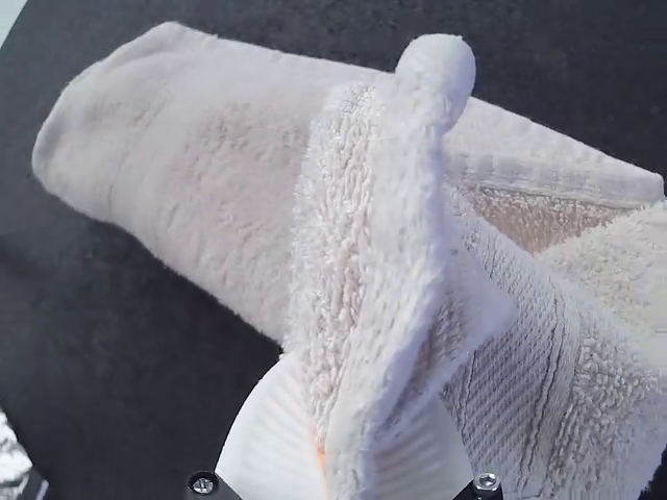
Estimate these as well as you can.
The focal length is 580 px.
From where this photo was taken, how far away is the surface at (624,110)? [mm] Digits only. 177
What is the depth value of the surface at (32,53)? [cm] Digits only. 38.0
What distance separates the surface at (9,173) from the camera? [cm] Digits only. 35.4
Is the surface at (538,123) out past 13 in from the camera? no
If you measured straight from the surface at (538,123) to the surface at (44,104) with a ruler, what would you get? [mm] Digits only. 331
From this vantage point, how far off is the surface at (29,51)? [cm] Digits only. 38.4
